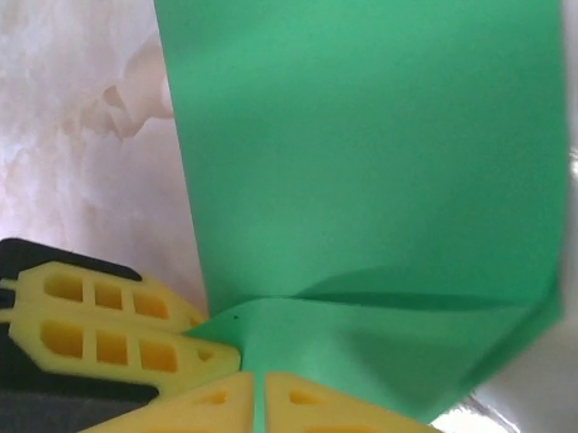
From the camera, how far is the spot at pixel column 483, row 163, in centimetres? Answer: 9.6 centimetres
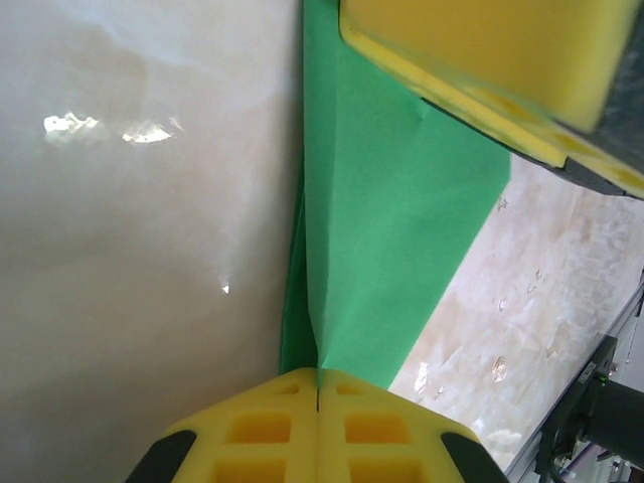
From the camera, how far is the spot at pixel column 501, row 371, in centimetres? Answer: 21.2 centimetres
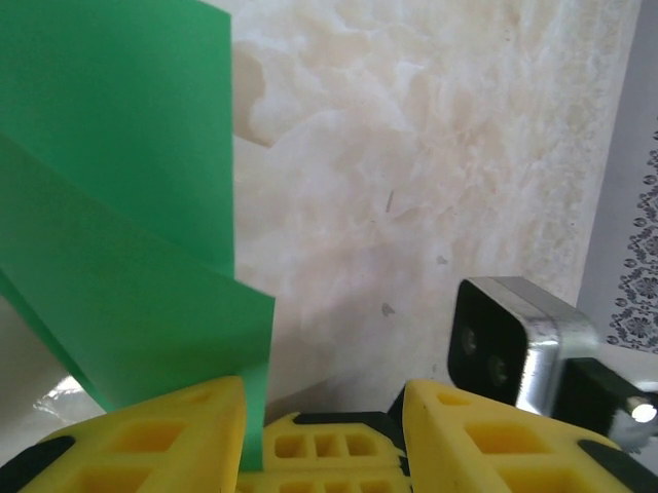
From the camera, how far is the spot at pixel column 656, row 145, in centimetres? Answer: 53.6 centimetres
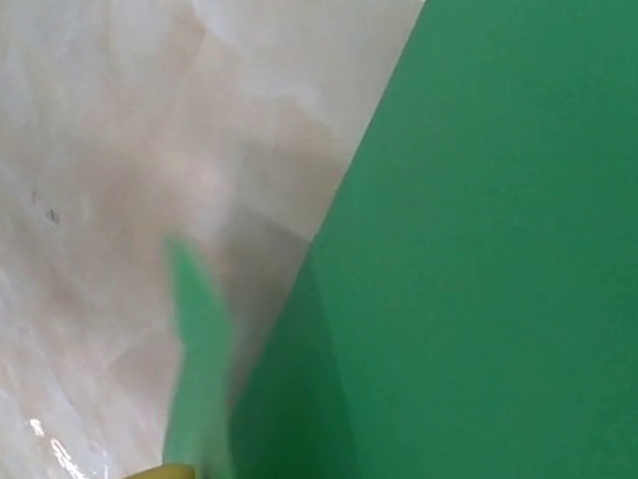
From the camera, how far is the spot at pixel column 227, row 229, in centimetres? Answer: 13.7 centimetres
